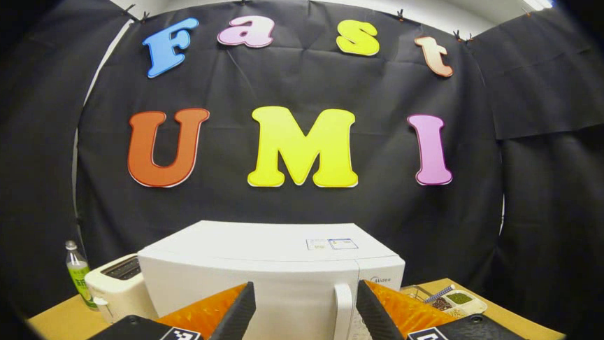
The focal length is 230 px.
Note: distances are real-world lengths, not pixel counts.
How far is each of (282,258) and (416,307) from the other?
0.235 meters

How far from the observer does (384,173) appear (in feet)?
2.278

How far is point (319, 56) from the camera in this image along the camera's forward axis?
0.746 meters

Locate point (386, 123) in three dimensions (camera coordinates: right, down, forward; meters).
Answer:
(0.292, -0.189, 0.728)

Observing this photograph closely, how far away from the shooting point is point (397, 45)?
0.785 m

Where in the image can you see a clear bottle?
[76,270]

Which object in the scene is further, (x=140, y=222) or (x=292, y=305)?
(x=140, y=222)

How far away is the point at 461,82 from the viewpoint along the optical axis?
77.3 centimetres

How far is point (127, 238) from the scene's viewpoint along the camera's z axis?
22.40 inches

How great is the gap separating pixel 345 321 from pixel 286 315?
8.6 cm

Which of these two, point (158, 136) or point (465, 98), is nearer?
point (158, 136)

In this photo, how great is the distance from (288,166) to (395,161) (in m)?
0.355

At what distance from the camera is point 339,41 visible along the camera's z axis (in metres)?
0.758

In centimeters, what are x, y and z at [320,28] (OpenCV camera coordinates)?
(6.8, -67.6, 75.6)

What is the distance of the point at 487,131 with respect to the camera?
75.0 cm

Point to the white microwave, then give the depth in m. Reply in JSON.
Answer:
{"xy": [271, 281], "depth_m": 0.256}

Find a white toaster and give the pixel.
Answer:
[117, 285]

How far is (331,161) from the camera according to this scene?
2.278ft

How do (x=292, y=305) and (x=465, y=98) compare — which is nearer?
(x=292, y=305)

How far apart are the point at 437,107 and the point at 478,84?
1.311 feet
